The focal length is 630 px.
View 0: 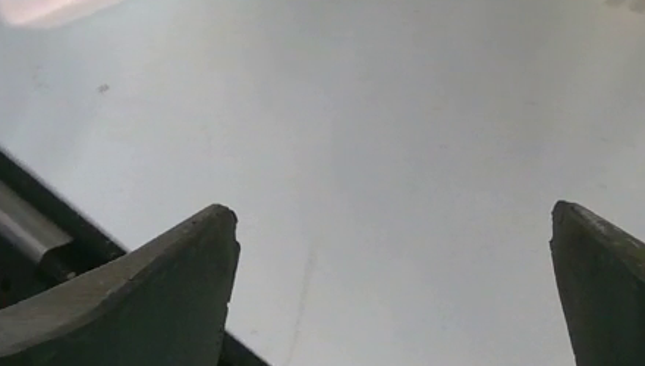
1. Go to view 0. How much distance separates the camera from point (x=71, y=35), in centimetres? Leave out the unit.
34
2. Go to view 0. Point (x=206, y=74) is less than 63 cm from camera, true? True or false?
true
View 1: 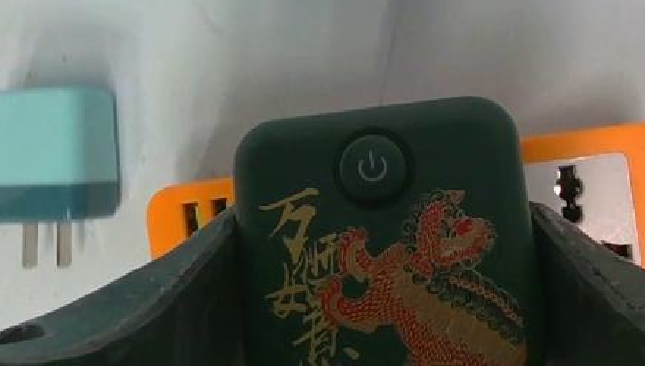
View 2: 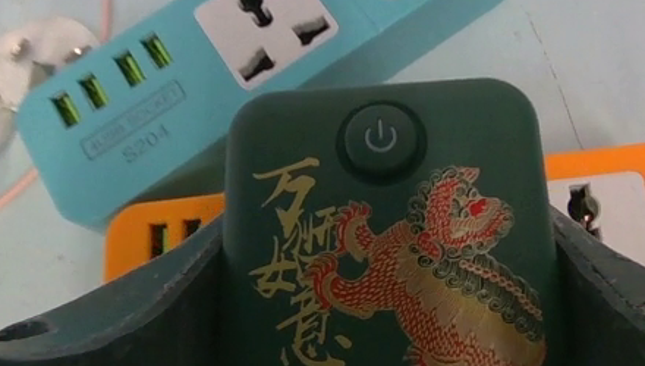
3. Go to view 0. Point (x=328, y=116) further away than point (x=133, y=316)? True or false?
true
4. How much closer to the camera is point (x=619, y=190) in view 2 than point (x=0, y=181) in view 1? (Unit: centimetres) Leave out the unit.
7
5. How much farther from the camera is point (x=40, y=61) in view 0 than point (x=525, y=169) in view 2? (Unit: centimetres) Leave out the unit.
25
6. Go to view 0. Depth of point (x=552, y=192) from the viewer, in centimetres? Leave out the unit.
26
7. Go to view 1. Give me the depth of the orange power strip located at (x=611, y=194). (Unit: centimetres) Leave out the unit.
17
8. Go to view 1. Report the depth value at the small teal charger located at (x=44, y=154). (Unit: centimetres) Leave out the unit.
22
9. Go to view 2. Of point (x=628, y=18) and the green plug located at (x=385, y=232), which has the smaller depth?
green plug located at (x=385, y=232)
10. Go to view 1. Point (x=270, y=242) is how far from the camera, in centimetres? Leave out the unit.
12
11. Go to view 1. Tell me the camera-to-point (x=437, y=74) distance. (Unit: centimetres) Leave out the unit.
21
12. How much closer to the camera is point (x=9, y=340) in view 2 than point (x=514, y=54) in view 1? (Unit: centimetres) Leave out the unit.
12
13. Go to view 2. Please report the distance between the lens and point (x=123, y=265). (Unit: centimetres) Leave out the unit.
17
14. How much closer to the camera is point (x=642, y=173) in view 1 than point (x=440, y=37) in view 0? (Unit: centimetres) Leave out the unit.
10
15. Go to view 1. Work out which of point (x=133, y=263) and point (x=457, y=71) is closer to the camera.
point (x=457, y=71)
